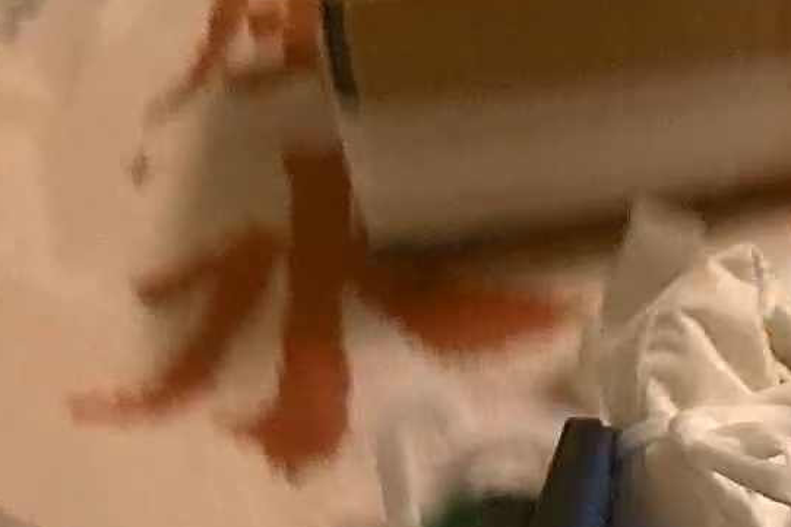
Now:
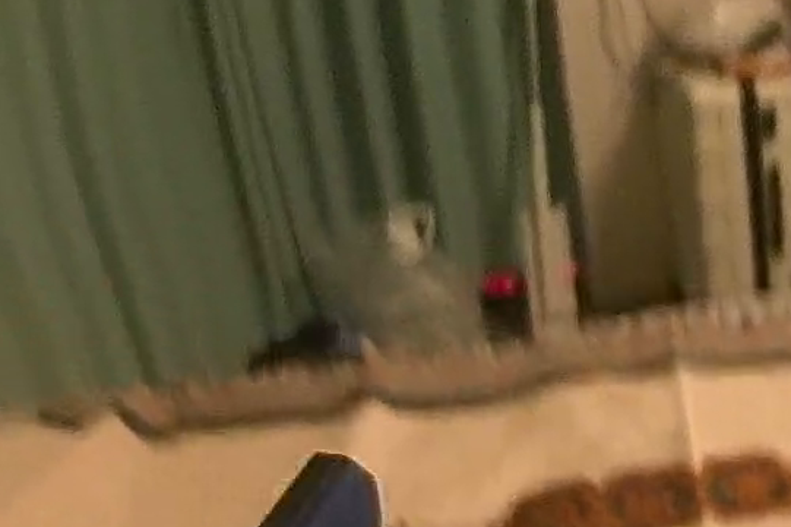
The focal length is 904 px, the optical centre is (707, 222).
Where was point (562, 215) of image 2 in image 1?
out of view
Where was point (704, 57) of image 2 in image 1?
out of view
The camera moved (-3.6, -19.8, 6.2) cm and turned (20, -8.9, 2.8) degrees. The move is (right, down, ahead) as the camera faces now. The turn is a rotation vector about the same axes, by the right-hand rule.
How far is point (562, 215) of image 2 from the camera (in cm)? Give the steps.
Same point in image 1: out of view, so can't triangulate
Estimated depth ≈ 224.5 cm
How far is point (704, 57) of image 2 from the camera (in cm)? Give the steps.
Same point in image 1: out of view, so can't triangulate
Estimated depth ≈ 196.7 cm
